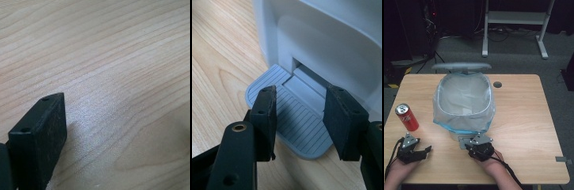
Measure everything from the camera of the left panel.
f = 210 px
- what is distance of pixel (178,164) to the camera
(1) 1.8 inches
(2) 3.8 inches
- 2
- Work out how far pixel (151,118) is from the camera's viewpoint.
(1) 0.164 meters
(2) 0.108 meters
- 2
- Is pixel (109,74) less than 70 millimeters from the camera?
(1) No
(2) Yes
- 1
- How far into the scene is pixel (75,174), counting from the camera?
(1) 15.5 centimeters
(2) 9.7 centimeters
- 2
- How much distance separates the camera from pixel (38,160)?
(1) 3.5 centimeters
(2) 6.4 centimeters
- 2
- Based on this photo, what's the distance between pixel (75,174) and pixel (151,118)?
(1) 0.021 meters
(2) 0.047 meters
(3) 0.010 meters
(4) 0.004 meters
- 2
